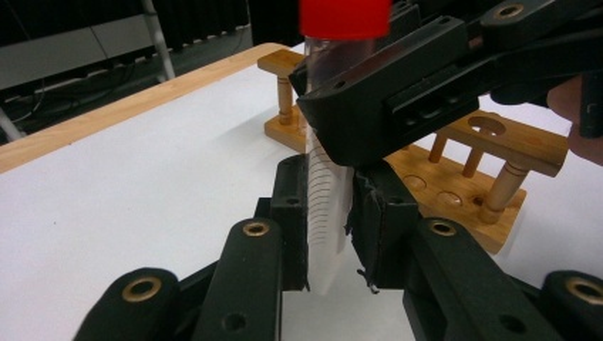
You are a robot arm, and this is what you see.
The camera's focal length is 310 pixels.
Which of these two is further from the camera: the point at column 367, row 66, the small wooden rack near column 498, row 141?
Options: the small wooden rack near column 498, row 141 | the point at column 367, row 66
the small wooden rack near column 498, row 141
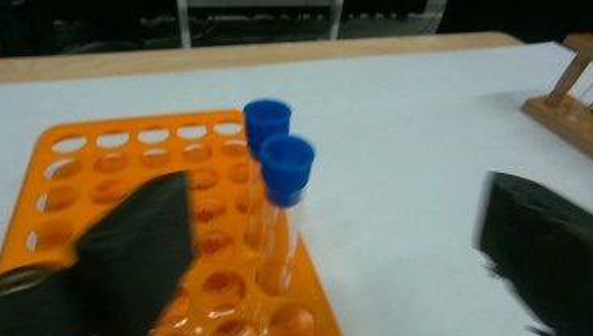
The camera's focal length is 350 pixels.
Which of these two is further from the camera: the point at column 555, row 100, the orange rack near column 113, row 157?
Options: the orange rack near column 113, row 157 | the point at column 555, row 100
the point at column 555, row 100
